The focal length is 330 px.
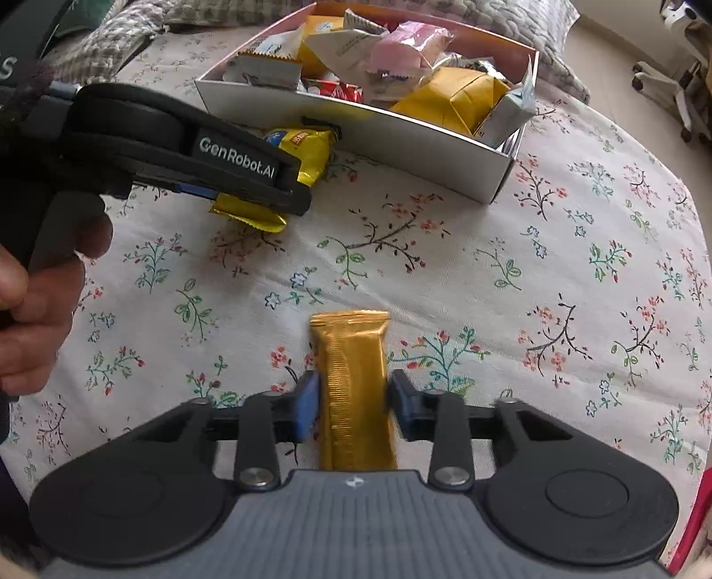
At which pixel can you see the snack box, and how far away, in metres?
[401,134], 0.180 metres

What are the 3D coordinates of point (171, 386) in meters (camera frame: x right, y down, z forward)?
(-0.105, 0.048, 0.168)

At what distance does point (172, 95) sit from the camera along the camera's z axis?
0.876 feet

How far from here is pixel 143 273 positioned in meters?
0.20

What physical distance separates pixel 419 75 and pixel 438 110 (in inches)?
1.63

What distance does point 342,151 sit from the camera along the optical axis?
217mm

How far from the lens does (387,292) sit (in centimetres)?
18.2

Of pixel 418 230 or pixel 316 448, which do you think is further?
pixel 418 230

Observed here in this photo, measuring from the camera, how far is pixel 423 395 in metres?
0.10

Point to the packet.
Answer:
(307,156)

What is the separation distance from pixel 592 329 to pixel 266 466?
0.20 meters

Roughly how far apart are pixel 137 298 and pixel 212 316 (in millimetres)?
65

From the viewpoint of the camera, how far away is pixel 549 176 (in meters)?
0.21

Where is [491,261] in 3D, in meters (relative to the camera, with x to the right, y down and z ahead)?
(0.084, -0.025, 0.188)

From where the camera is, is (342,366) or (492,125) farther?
(492,125)

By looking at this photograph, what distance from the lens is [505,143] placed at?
174 millimetres

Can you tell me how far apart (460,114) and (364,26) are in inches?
4.89

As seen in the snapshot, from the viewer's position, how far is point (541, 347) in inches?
6.67

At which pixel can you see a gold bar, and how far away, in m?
[354,379], 0.135 m

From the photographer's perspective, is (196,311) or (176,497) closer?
(176,497)
